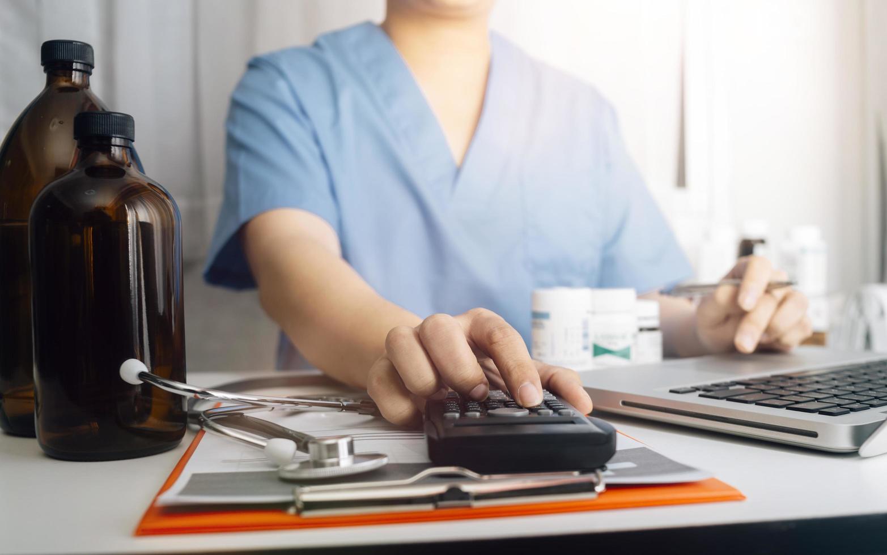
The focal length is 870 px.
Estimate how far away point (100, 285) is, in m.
0.380
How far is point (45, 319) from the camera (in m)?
0.385
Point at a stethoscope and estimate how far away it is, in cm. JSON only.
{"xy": [271, 432], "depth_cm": 40.0}
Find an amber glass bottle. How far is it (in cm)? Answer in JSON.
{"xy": [106, 301], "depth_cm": 38.1}
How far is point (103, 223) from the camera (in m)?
0.380
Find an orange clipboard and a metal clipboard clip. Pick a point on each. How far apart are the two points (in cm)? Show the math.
Orange clipboard: at (282, 519), depth ≈ 31.0 cm
Metal clipboard clip: at (444, 490), depth ≈ 31.8 cm
Difference across the image ≈ 5.8 cm
Depth difference = 31.8 - 31.0 = 0.8 cm
Straight-line distance = √(difference across the image² + depth difference²) = √(5.8² + 0.8²) = 5.9 cm
